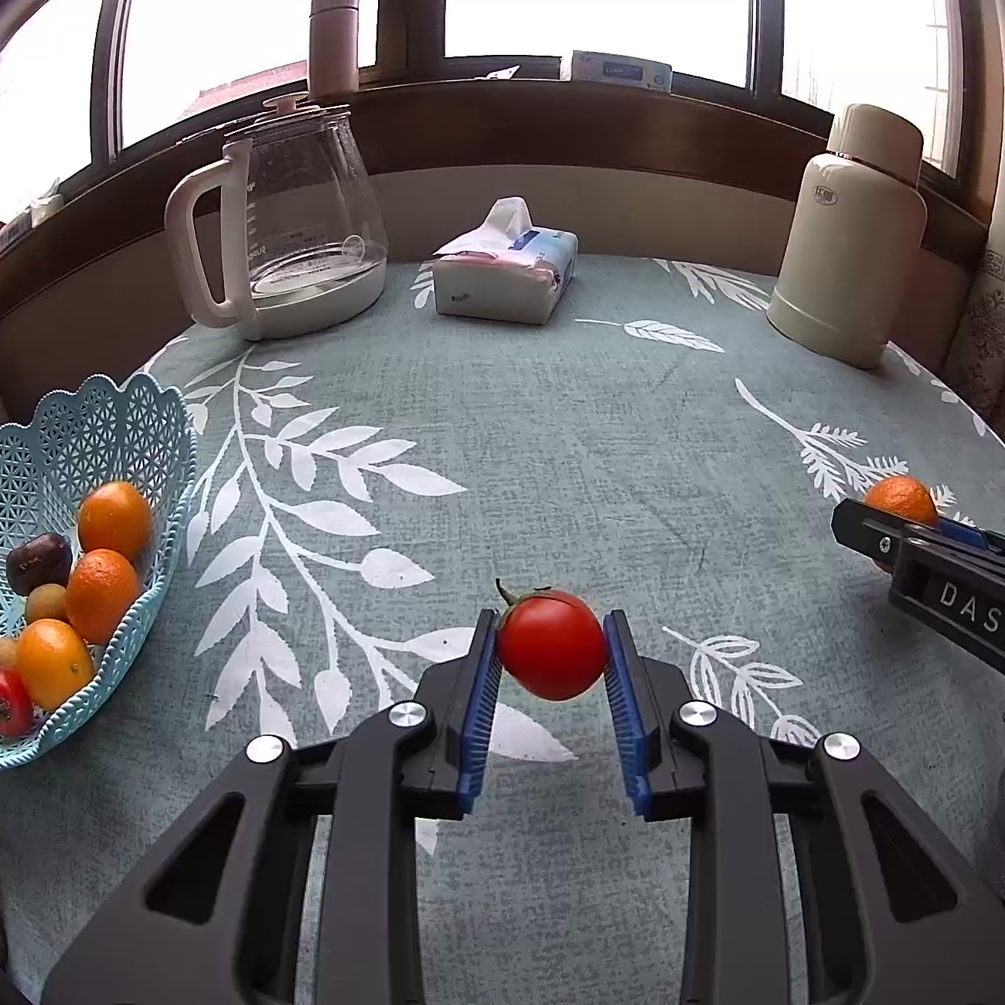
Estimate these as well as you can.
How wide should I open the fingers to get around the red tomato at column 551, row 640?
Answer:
about 1.0 inches
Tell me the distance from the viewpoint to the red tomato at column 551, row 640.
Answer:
about 4.2 inches
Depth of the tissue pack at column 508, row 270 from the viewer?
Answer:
about 12.5 inches
